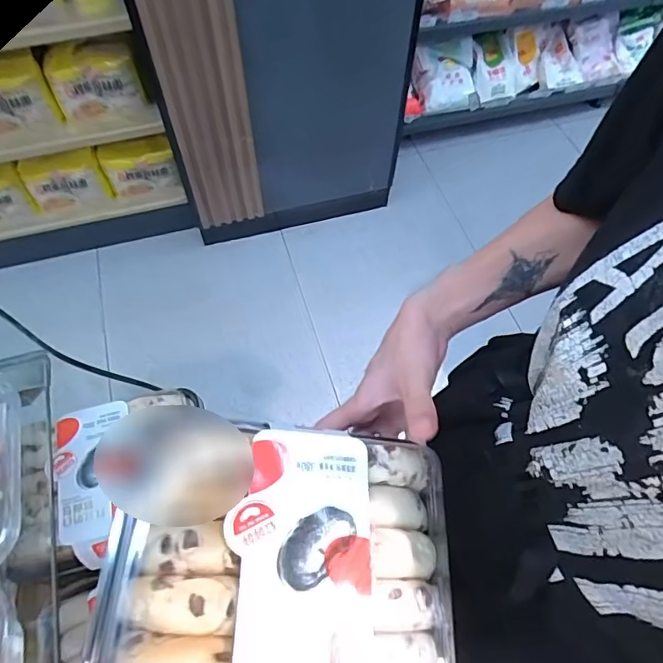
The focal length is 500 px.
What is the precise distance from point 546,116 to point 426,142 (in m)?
0.471

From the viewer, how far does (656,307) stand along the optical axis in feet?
0.718

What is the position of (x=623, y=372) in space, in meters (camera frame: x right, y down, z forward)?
(0.141, 0.020, 0.239)

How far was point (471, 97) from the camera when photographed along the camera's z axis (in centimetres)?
169.3

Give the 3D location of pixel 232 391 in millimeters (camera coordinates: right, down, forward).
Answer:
(-249, 153, 1252)

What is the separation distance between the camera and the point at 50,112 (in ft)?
3.708

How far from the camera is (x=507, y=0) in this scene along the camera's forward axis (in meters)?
1.478

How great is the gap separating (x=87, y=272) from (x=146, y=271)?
0.160 meters

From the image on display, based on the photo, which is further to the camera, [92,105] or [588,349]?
[92,105]

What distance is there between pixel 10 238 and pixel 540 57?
1741 millimetres

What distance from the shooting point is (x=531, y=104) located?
175.5cm

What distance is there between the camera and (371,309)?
5.126 ft

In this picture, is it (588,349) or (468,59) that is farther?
(468,59)

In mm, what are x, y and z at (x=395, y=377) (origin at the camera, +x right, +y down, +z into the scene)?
(45, 33, 349)

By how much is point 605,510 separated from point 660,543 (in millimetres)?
32

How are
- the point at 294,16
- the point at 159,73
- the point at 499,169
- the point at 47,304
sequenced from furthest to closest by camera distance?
the point at 499,169 > the point at 47,304 > the point at 159,73 > the point at 294,16

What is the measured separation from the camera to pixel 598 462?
25.1cm

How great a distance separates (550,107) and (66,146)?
157.7cm

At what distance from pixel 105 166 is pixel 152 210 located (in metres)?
0.196

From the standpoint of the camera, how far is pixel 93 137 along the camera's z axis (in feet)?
3.953

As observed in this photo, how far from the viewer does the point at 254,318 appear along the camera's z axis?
4.639ft

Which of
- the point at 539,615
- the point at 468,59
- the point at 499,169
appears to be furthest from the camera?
the point at 499,169

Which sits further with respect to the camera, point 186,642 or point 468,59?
point 468,59
